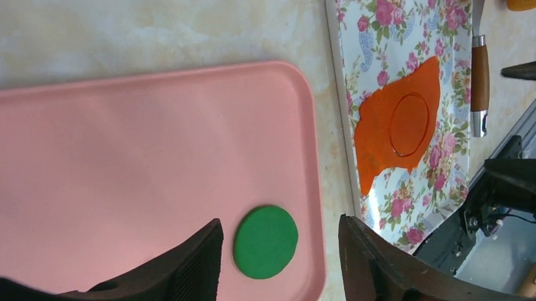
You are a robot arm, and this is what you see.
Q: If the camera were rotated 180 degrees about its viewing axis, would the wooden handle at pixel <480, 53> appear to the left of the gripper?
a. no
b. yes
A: b.
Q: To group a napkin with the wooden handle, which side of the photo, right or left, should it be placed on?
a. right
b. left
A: a.
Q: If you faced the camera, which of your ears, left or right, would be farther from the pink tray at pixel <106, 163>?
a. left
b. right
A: a.
